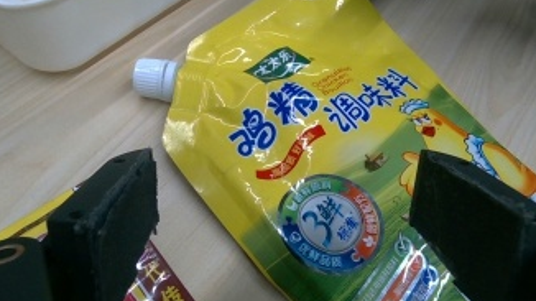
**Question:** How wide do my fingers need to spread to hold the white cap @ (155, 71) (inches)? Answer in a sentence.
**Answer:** The real-world width of the white cap @ (155, 71) is close to 0.8 inches.

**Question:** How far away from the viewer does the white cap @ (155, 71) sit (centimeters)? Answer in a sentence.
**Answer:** The white cap @ (155, 71) sits 17.7 centimeters from the camera.

